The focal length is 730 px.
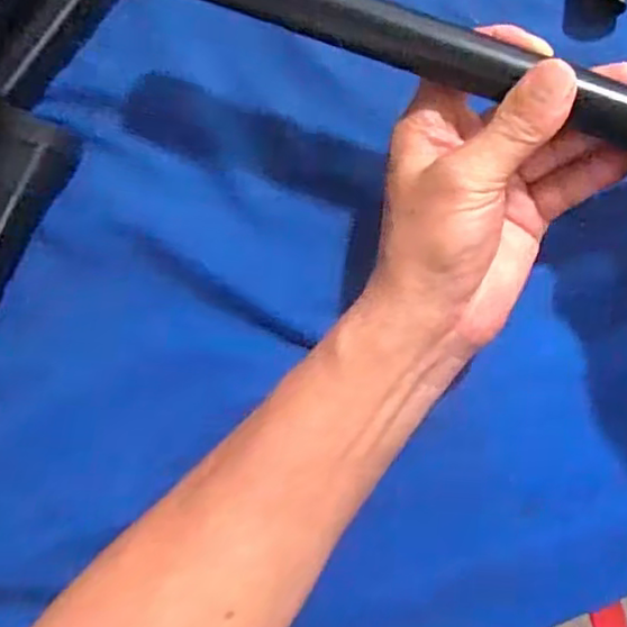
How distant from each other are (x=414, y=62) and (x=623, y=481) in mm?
226

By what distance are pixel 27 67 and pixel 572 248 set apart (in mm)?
270

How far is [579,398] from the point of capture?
0.348 m

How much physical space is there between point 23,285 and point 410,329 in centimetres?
19.7

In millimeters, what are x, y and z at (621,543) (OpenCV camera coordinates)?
(155, 115, 344)

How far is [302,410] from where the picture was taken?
12.17 inches

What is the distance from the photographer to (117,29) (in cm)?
38.0

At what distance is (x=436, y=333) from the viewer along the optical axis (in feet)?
0.974

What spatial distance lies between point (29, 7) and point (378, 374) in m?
0.234

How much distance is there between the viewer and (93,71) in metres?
0.381

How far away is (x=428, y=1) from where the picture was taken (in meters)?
0.352

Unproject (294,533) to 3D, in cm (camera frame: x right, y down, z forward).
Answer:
(-0.3, 8.8, 31.4)

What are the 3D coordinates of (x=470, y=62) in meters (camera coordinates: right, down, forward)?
(0.069, -0.110, 0.303)

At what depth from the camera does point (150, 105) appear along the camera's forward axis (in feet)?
1.243

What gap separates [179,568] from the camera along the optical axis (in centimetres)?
30.6

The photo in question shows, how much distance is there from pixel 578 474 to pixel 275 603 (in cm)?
15.2

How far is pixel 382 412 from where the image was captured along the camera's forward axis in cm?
31.0

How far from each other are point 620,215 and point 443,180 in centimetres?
10.6
